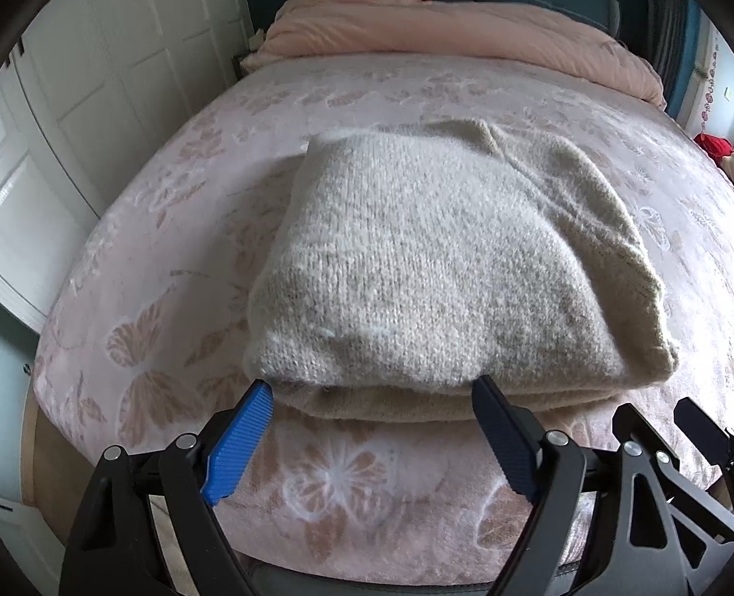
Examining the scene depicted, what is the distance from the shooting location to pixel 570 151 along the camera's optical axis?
17.3 centimetres

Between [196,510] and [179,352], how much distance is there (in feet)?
0.51

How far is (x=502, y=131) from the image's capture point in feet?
0.67

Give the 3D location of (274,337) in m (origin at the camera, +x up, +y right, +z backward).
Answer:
(-0.014, -0.033, -0.101)

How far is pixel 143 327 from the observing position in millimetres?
182

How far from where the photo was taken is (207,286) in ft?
0.65

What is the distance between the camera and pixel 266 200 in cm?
24.9

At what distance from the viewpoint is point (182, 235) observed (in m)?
0.23

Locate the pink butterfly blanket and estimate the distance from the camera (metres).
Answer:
[147,257], 0.224 metres

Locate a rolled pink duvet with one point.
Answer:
[466, 33]

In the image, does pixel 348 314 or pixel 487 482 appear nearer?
pixel 348 314

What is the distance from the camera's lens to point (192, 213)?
252mm

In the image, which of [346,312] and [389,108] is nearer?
[346,312]

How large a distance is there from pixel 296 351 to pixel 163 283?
0.600ft

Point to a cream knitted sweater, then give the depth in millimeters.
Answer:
[418,275], 109 millimeters

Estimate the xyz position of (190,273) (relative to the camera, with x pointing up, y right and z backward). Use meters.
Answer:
(0.020, -0.144, -0.207)

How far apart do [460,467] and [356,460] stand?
5.4 centimetres

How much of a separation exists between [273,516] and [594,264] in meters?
0.22

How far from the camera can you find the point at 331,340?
0.10m
